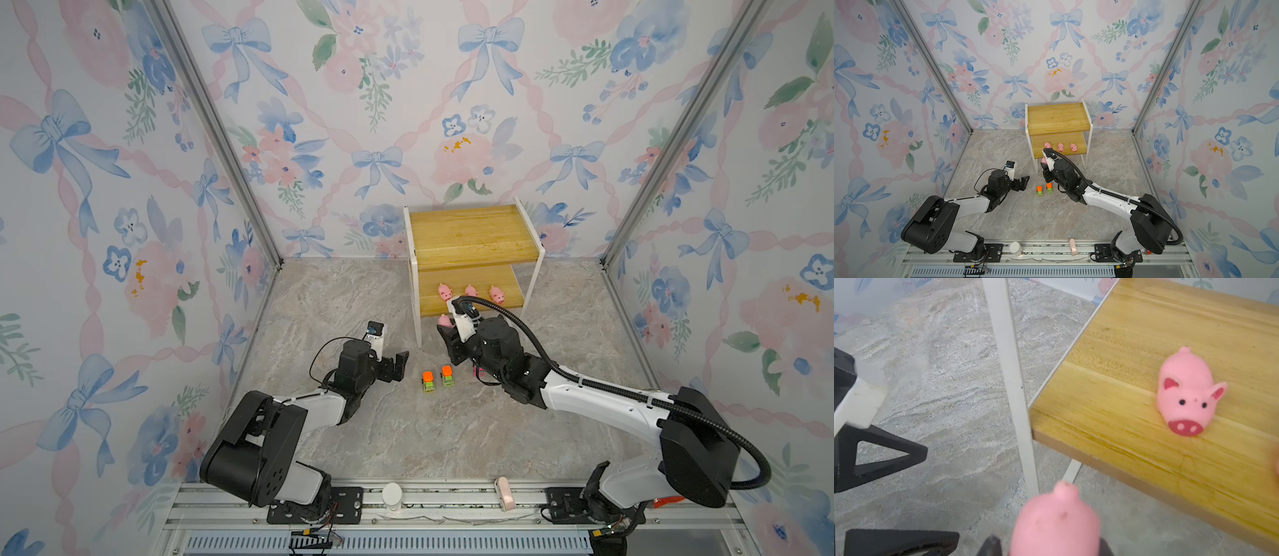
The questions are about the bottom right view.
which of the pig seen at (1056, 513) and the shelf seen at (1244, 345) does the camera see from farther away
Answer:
The shelf.
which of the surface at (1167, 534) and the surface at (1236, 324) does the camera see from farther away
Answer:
The surface at (1167, 534).
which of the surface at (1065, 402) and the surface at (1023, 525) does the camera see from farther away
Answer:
The surface at (1065, 402).
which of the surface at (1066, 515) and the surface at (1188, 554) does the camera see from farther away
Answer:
The surface at (1188, 554).
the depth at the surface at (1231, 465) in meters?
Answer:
Approximately 0.169m.
